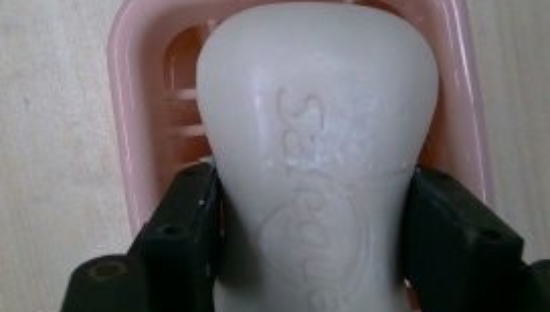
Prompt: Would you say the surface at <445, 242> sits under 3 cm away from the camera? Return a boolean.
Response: false

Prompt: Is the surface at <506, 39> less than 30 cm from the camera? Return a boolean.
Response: true

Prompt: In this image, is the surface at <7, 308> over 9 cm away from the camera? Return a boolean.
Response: true

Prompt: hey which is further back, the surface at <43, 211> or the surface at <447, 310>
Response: the surface at <43, 211>

